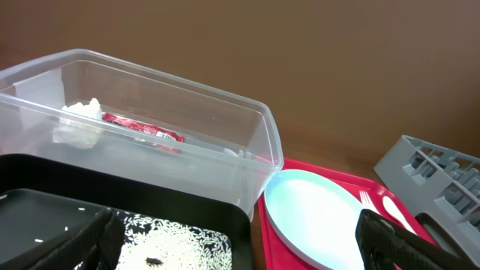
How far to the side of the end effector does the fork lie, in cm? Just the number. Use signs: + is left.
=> -22.6
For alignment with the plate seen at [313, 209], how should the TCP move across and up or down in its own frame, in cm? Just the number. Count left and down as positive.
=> -11.3, 19.7
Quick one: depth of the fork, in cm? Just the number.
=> 43.9
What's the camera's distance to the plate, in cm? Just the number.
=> 37.7
